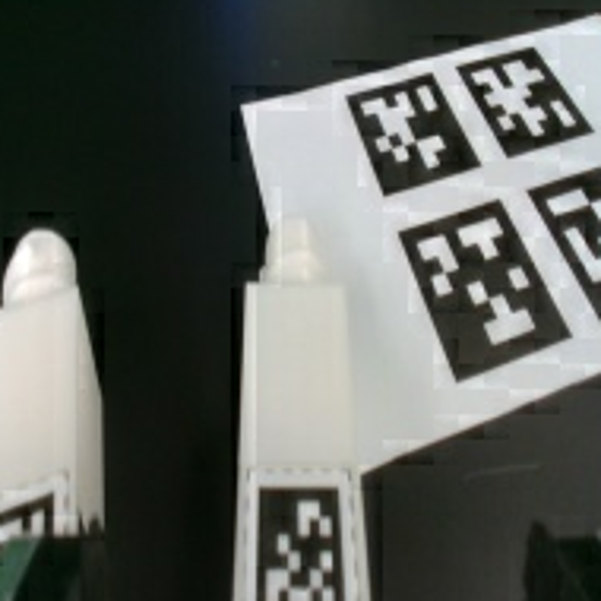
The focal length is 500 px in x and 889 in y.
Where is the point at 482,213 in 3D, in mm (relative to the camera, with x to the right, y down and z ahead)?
(78, -21, 218)

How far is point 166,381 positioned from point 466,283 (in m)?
0.117

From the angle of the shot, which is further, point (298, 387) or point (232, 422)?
point (232, 422)

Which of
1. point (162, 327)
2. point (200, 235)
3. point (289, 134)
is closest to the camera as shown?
point (162, 327)

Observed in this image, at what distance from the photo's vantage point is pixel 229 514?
0.503 ft

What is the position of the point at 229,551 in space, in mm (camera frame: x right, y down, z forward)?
(-21, 42, 148)

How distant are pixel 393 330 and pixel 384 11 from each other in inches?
5.85

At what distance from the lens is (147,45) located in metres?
0.274

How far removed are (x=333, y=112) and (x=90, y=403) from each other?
146 mm

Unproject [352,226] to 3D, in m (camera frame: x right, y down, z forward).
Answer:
(0.022, -0.018, 0.212)

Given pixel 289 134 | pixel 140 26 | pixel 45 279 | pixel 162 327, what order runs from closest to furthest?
pixel 45 279
pixel 162 327
pixel 289 134
pixel 140 26

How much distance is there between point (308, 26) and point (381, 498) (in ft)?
0.586

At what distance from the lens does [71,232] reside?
8.13 inches

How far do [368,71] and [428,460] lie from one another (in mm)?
142

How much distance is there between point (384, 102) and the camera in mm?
253

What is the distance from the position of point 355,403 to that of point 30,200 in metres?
0.149

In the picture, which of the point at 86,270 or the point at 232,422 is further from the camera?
the point at 86,270

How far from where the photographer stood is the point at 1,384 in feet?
0.436

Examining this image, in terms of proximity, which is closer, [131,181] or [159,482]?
[159,482]

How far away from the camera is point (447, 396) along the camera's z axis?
0.175 m

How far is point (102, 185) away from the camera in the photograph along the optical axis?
0.220 m

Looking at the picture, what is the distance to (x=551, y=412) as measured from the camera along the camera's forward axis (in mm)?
173

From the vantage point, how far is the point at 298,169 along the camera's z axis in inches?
9.01
